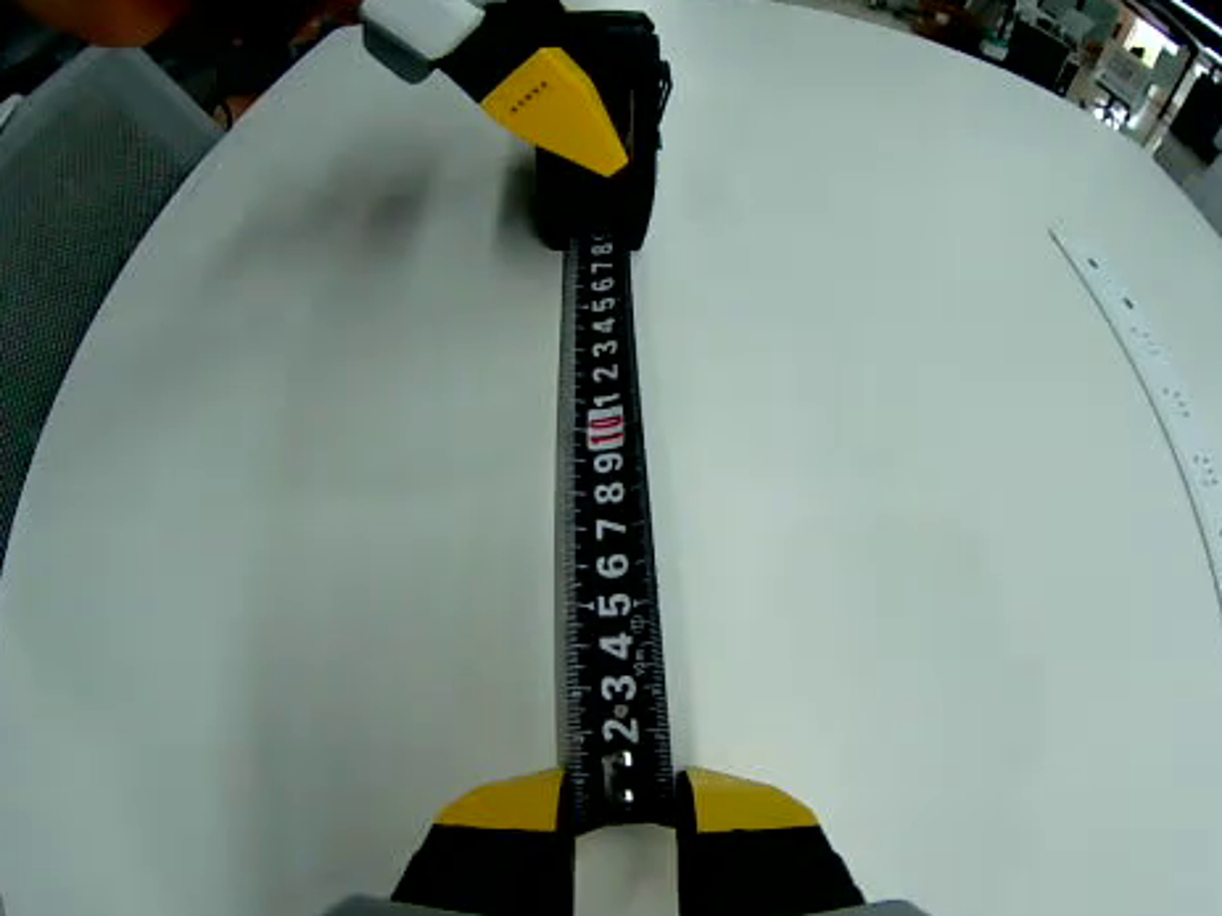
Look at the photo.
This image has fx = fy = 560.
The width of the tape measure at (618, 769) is 2.3 centimeters.
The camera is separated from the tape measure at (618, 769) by 11.2 centimeters.
